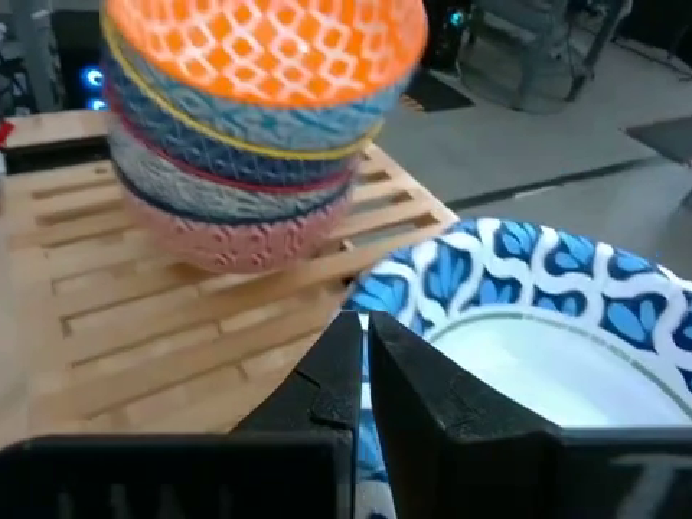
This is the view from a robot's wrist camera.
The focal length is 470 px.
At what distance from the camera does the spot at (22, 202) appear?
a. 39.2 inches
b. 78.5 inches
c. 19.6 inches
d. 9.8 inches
d. 9.8 inches
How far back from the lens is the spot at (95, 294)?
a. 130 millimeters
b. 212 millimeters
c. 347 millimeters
b. 212 millimeters
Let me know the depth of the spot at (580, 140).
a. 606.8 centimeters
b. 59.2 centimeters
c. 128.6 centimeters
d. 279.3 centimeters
d. 279.3 centimeters
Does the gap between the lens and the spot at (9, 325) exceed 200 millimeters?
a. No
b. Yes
b. Yes
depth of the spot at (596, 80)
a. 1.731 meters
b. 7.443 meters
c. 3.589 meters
c. 3.589 meters
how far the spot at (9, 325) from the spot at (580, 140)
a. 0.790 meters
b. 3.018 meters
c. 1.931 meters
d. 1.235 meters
b. 3.018 meters
